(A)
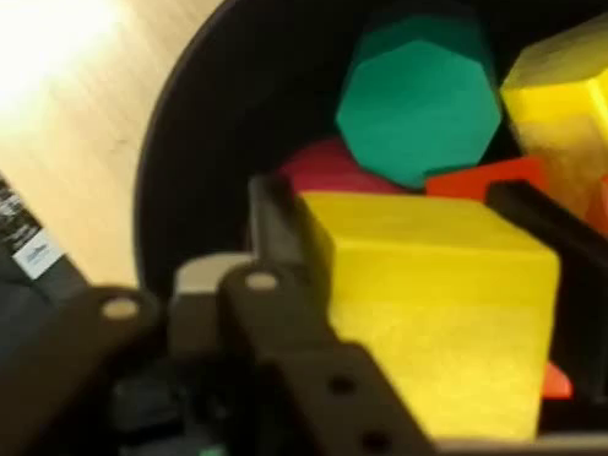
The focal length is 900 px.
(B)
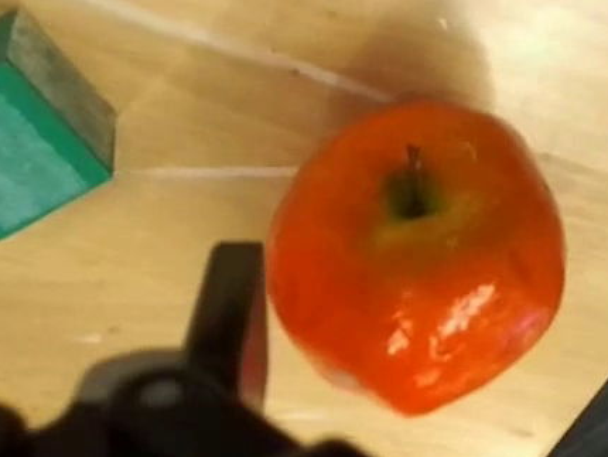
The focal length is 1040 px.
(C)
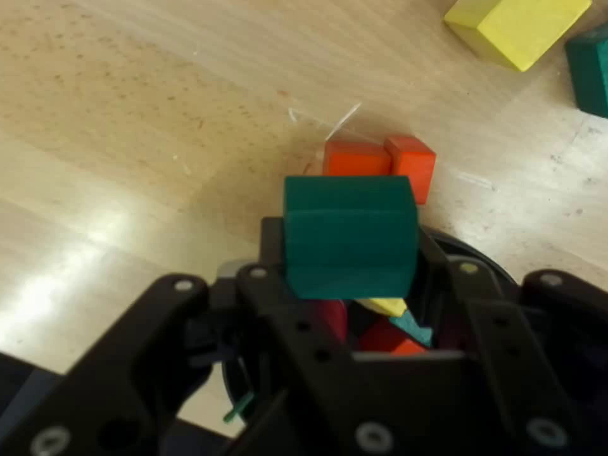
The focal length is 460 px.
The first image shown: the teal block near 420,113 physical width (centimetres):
4.2
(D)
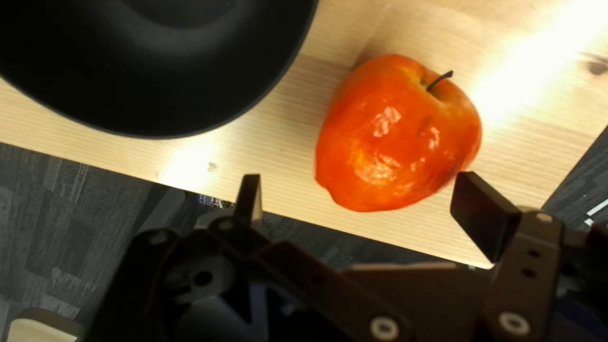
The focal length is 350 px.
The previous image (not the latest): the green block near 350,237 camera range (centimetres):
14.7
